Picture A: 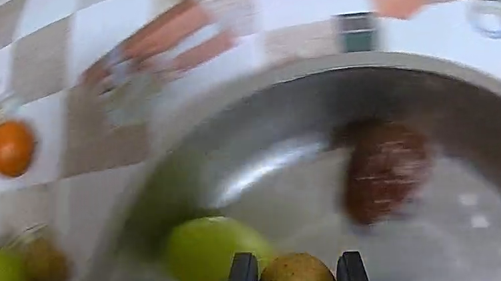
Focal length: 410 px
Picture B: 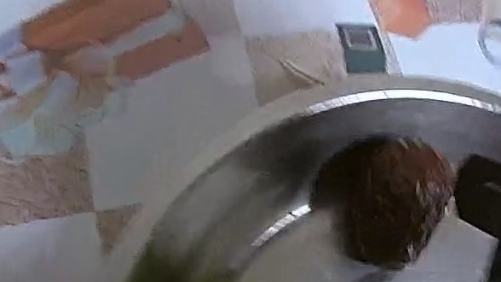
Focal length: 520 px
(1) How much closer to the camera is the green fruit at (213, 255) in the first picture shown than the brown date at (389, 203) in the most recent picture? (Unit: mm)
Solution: 26
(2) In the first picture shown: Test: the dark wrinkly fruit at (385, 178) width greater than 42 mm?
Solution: No.
